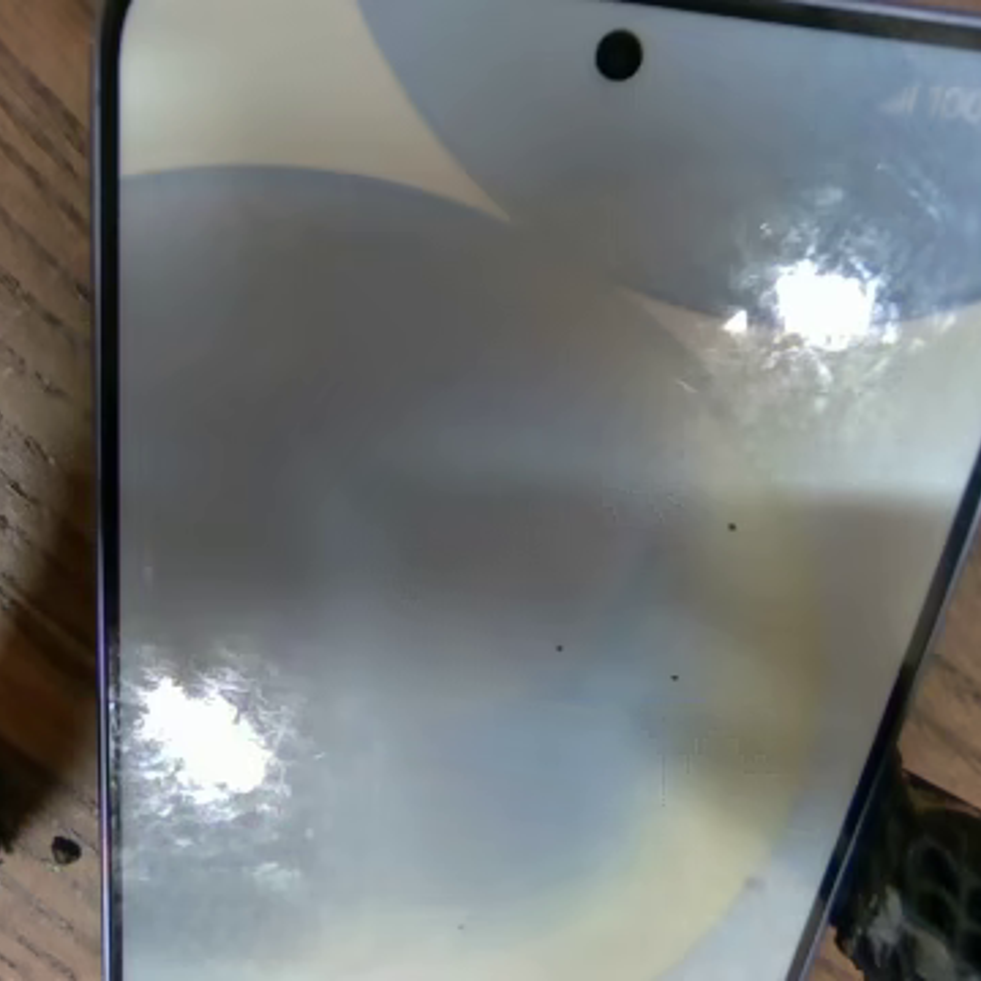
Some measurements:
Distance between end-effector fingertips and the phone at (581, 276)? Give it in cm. Around 5.8 cm
